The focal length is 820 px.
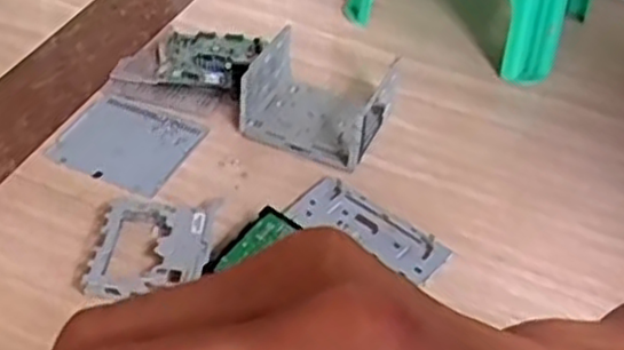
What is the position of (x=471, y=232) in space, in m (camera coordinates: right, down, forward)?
(0.196, 0.072, 1.021)

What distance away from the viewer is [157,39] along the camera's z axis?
1.198 meters

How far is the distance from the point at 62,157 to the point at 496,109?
0.594m

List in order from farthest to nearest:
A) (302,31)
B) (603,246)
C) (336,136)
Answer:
(302,31) → (336,136) → (603,246)

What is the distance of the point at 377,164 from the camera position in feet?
3.506

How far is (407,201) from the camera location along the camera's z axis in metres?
1.039

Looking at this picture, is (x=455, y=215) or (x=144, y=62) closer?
(x=455, y=215)

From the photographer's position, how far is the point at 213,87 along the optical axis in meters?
1.142

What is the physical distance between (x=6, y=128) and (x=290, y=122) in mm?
391

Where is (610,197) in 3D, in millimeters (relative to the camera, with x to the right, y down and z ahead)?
(380, 29, 1063)

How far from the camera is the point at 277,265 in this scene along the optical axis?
6.51 inches

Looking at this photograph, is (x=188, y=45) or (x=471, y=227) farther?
(x=188, y=45)

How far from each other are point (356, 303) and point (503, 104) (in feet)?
3.482

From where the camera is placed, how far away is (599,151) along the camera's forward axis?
110.7 cm

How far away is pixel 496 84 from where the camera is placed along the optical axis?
1183 mm

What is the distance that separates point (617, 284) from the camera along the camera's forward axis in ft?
3.131

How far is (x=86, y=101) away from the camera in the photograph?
3.760 feet

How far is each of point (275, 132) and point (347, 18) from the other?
0.271 meters

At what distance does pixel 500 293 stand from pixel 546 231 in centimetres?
12.3

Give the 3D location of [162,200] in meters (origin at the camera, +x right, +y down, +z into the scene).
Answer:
(-0.184, 0.032, 0.996)

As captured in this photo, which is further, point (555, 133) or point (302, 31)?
point (302, 31)

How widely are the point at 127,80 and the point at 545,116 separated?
0.589 m

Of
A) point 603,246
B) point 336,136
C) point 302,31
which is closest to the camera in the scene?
point 603,246
